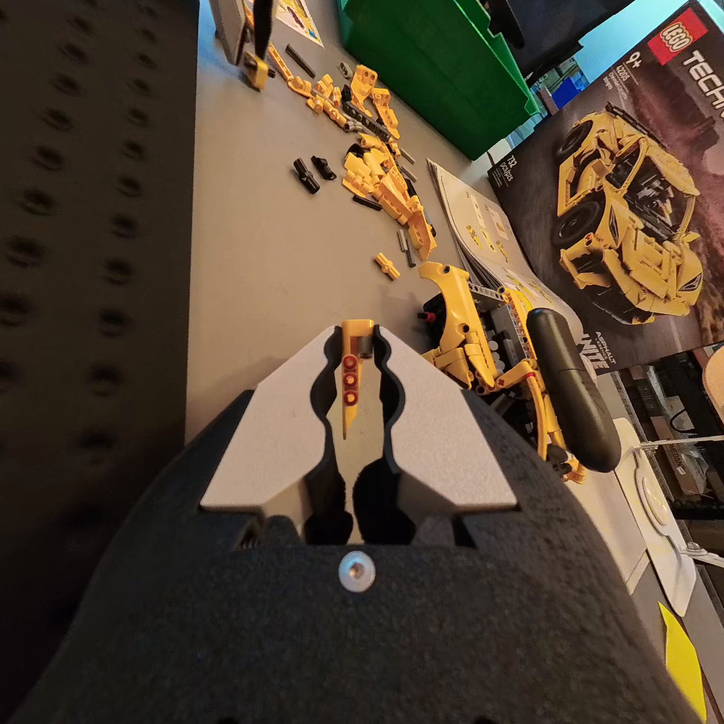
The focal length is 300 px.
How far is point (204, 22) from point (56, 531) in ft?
1.091

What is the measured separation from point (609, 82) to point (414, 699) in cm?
64.3

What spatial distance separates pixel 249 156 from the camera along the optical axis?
20.6 cm

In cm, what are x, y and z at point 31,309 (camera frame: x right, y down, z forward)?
(-10.4, -1.7, 9.6)

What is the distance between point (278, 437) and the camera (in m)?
0.079

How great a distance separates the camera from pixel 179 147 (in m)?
0.153

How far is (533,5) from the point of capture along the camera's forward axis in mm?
986

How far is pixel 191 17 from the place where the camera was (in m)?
0.193

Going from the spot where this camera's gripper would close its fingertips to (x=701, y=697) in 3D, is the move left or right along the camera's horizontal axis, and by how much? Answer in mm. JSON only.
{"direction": "right", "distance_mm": 346}

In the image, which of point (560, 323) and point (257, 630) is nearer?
point (257, 630)

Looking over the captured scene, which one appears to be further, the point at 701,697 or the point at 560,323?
the point at 701,697

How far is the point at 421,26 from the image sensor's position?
343 millimetres

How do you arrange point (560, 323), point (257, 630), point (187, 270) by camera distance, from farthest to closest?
point (560, 323), point (187, 270), point (257, 630)

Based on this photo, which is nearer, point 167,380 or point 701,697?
point 167,380

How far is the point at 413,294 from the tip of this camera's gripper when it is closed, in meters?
0.129

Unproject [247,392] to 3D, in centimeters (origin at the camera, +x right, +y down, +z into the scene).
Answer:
(-3.6, 1.0, 9.5)

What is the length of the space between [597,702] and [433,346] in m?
0.226

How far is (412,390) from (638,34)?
549.4 centimetres

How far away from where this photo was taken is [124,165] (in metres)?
0.131

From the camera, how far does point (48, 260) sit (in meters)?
0.103

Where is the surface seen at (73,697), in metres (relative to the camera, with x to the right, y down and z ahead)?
(-0.037, 0.043, 0.039)

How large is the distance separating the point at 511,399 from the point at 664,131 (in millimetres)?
439

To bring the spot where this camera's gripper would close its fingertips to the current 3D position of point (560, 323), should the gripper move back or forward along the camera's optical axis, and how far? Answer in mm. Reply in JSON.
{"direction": "forward", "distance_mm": 52}

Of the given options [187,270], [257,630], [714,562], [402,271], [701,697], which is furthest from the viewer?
[714,562]

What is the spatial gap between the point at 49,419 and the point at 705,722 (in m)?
0.580

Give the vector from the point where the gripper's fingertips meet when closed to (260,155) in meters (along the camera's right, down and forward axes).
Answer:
(-0.070, -0.129, 0.060)

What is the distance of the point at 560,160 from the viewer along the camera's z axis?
451 mm
